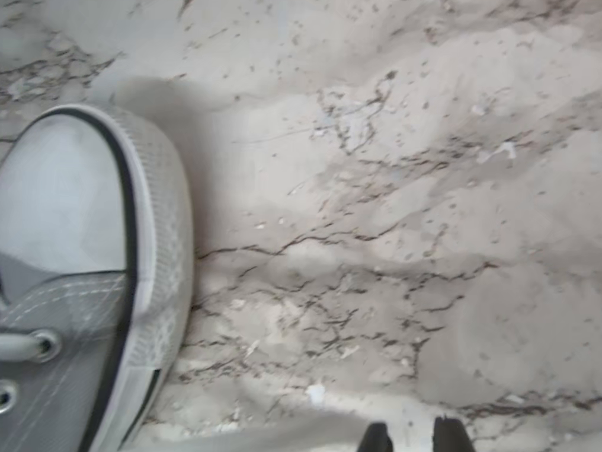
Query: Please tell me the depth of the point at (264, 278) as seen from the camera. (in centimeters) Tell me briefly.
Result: In this image, the depth of the point at (264, 278) is roughly 17.4 centimeters.
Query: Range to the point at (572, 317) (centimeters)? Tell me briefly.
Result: The estimated depth of the point at (572, 317) from the camera is 12.7 centimeters.
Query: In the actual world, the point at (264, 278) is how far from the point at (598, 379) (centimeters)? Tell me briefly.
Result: The distance of the point at (264, 278) from the point at (598, 379) is about 13.3 centimeters.
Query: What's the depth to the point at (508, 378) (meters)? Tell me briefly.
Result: The point at (508, 378) sits 0.133 meters from the camera.
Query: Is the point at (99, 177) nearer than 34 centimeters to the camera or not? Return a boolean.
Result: True
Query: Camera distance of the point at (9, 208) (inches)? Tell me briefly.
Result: Looking through the camera, the point at (9, 208) is about 6.5 inches away.
